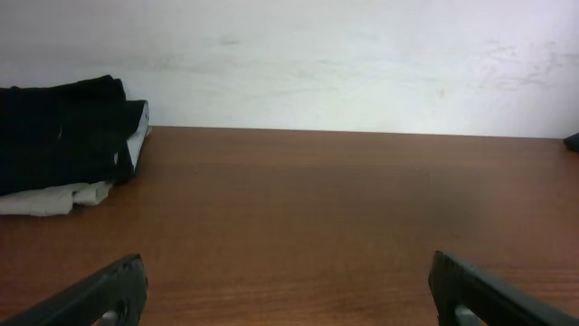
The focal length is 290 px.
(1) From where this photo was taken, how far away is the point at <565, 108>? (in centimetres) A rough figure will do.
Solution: 68
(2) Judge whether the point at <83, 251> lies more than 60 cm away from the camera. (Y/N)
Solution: N
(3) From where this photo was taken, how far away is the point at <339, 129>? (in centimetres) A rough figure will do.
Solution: 65
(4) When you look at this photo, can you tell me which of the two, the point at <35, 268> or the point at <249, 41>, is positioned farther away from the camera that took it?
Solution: point at <249, 41>
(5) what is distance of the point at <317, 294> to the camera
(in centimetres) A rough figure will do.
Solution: 29
